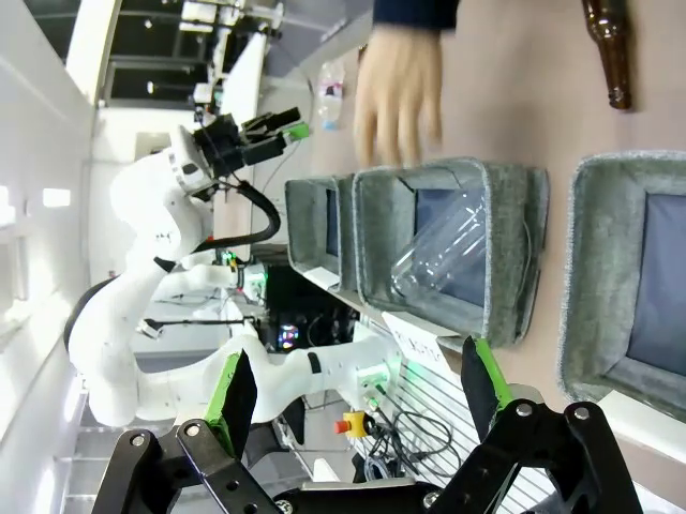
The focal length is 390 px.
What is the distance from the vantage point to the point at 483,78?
491 mm

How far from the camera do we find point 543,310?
16.71 inches

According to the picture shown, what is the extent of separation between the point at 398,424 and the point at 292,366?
0.304 m

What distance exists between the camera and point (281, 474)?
10.301ft

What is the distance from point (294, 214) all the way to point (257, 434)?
2.023m

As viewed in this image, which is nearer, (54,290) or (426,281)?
(426,281)

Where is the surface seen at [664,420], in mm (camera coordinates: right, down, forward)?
(271, 131, 230)

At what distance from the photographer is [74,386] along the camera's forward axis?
3851 millimetres

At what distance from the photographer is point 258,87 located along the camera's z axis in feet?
6.070

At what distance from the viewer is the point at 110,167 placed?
4.523 metres

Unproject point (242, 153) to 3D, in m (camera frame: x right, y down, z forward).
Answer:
(-0.158, -0.175, 0.587)

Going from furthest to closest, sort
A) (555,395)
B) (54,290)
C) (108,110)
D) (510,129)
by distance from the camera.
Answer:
(108,110) > (54,290) > (510,129) > (555,395)

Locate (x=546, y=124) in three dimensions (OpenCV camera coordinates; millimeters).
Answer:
(244, -169, 407)

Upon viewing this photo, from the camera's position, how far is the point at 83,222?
438.2 cm

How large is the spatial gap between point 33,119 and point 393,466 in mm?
3874

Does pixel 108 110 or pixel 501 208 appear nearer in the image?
pixel 501 208

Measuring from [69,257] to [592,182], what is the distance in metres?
5.096

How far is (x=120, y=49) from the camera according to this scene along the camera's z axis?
408.2cm

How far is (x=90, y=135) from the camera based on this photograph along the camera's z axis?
4.276 meters

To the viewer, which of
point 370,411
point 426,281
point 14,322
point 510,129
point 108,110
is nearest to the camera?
point 510,129

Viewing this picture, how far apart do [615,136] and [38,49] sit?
397.8 cm

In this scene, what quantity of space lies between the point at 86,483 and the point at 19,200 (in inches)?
119.18

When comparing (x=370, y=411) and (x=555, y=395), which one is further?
(x=370, y=411)
